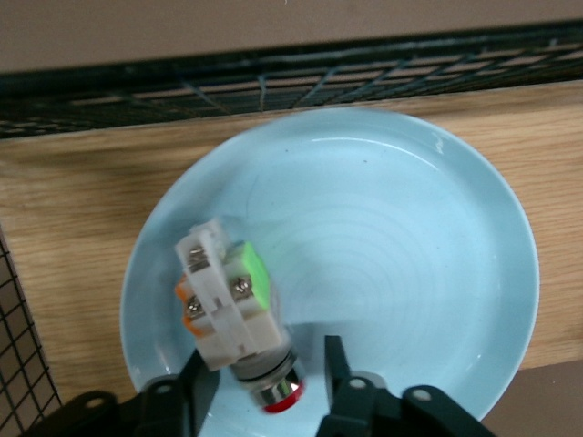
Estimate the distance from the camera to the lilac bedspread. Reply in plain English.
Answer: I don't see the lilac bedspread anywhere in the frame.
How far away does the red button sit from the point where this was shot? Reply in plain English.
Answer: About 4.9 inches.
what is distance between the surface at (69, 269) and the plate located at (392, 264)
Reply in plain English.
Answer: I'd say 5.8 inches.
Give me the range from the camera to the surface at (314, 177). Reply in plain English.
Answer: Around 6.0 inches.
